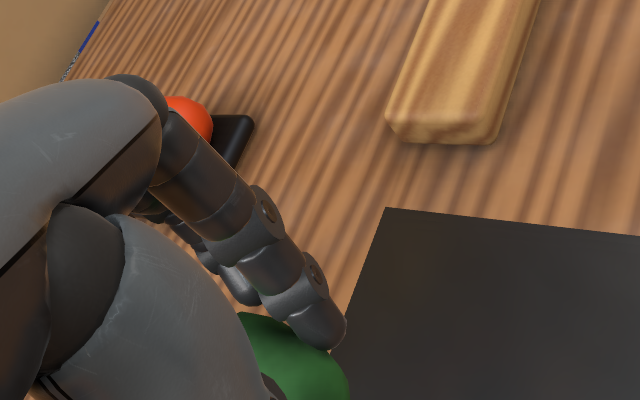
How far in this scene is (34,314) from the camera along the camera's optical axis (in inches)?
2.83

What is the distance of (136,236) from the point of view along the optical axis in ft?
0.29

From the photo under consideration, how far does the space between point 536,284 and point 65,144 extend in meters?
0.23

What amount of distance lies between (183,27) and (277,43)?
0.15 meters

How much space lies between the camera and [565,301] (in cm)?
25.9

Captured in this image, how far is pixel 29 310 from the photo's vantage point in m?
0.07

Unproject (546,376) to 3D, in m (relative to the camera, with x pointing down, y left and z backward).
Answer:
(0.073, -0.094, -0.248)

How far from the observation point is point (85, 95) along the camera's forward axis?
0.356 feet

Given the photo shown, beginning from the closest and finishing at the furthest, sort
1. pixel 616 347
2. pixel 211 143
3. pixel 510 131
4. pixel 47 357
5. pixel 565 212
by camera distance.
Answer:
1. pixel 47 357
2. pixel 616 347
3. pixel 565 212
4. pixel 510 131
5. pixel 211 143

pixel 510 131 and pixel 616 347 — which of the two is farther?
pixel 510 131

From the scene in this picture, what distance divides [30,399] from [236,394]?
396mm

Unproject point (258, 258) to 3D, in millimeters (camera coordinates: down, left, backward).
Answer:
(16, 17, -161)

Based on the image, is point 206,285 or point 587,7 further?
point 587,7

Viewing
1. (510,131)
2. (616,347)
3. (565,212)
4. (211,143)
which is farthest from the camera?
(211,143)

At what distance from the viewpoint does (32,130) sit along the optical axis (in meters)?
0.09

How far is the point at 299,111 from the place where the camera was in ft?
1.38

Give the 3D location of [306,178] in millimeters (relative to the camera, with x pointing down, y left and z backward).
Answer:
(-14, 9, -383)

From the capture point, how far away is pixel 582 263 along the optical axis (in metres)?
0.26

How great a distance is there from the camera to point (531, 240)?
28.1 cm

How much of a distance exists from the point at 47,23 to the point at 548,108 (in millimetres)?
569

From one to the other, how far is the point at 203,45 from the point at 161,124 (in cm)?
43.0

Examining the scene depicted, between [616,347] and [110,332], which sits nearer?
[110,332]

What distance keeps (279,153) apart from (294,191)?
3.9 cm
